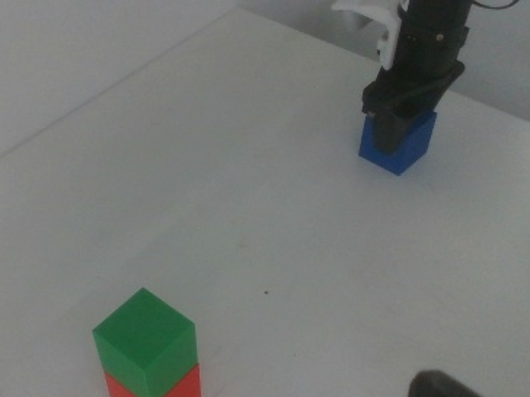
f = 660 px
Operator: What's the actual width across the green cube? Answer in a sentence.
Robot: I'd estimate 6.7 centimetres.
